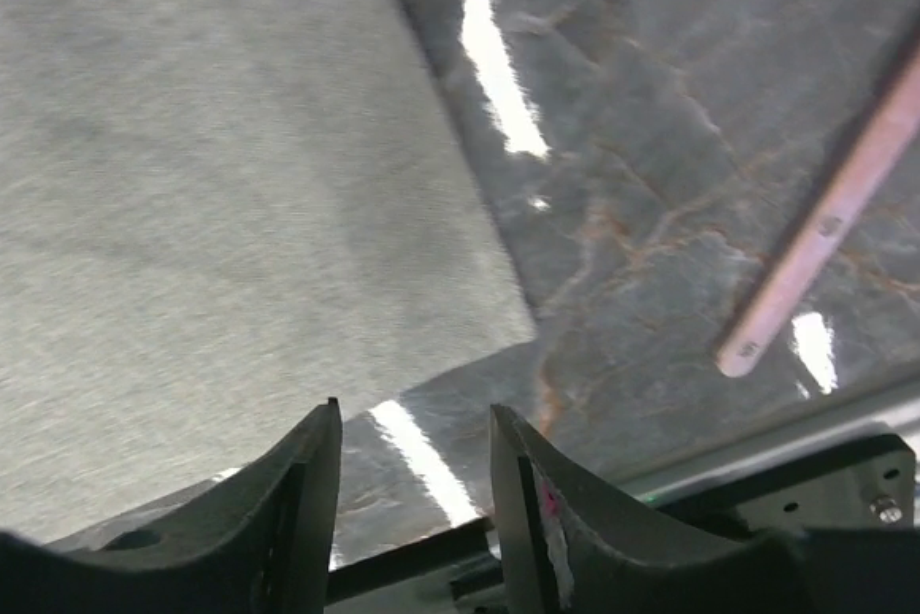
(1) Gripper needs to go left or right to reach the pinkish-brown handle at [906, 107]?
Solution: Looks like right.
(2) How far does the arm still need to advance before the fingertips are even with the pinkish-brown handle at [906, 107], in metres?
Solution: Roughly 0.068 m ahead of the tips.
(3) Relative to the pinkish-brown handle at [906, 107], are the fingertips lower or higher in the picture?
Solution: The fingertips are lower in the picture.
